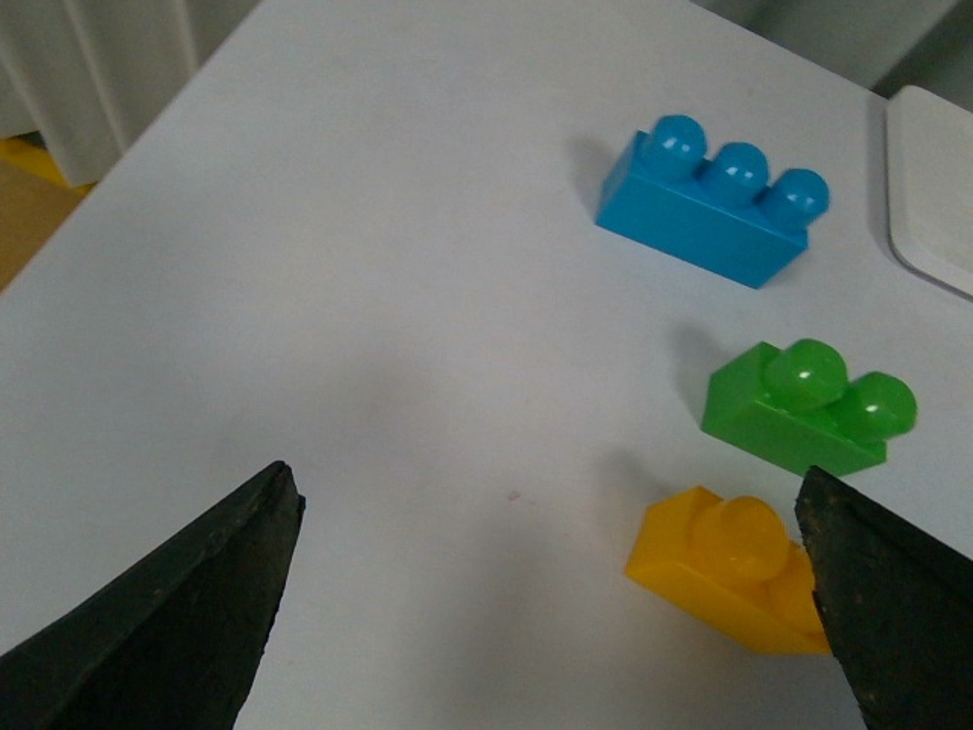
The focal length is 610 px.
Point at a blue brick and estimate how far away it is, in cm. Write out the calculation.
Pixel: (713, 207)
Opposite edges: (687, 261), (738, 143)
Size in the image = √((738 − 687)² + (261 − 143)²) = 129 px
Actual size ≈ 6.0 cm
Depth = focal length × actual size / size in the image = 610 × 6.0 / 129 = 28.4 cm
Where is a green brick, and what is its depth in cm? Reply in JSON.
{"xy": [806, 403], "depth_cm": 23.2}
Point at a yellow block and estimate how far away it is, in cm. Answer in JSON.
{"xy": [725, 566], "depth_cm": 18.8}
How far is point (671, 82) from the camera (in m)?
0.390
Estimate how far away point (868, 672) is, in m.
0.085
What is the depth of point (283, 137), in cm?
28.1
